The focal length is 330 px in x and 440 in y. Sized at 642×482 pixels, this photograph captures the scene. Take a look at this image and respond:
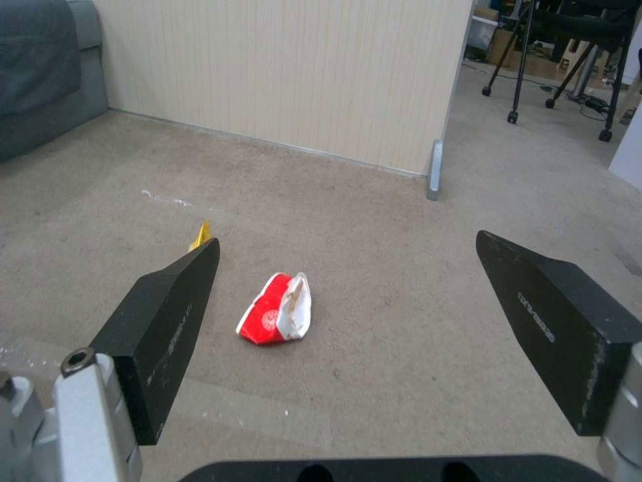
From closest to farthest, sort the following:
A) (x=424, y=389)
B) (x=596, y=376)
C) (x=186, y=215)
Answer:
1. (x=596, y=376)
2. (x=424, y=389)
3. (x=186, y=215)

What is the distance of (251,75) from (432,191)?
0.689 metres

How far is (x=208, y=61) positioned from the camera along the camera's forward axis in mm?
1129

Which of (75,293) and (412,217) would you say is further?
(412,217)

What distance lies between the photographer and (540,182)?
4.320ft

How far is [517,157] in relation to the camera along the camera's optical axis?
58.47 inches

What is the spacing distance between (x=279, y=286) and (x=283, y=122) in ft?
2.142

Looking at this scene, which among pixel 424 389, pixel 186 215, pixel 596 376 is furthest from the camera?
pixel 186 215

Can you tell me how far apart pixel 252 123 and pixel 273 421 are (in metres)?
0.907

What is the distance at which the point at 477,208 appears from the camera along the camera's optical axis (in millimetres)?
1081

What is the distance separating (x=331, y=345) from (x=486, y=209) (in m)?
0.744

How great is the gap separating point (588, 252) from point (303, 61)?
0.996 m

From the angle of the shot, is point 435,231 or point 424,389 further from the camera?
point 435,231

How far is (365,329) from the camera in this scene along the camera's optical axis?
649 millimetres

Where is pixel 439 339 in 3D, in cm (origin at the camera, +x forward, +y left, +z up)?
(66.0, -23.4, -14.6)

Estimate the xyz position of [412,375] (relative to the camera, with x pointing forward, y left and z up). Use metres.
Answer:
(0.586, -0.160, -0.178)

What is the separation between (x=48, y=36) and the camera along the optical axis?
2.974 feet

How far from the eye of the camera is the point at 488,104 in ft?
6.911

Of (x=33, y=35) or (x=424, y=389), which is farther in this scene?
(x=33, y=35)

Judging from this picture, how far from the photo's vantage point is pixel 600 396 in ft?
0.261

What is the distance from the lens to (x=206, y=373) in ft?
1.743

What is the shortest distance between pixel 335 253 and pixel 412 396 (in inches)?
13.16

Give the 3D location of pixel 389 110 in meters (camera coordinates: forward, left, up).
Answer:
(1.118, -0.228, 0.342)
